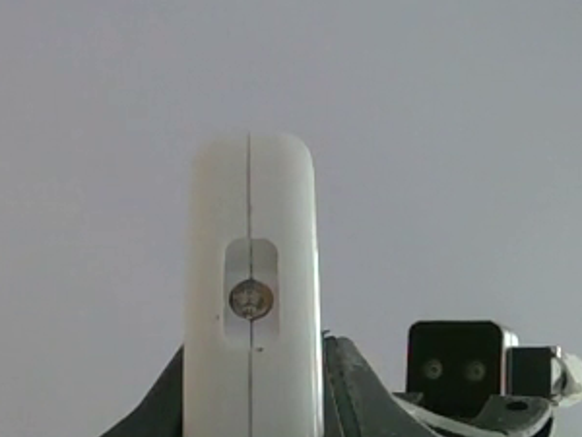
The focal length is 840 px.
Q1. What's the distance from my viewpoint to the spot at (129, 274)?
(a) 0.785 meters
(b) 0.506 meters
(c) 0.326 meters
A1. a

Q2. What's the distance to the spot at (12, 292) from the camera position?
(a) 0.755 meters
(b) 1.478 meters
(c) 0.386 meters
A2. a

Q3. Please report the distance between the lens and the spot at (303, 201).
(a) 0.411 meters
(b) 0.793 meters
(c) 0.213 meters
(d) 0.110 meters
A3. d

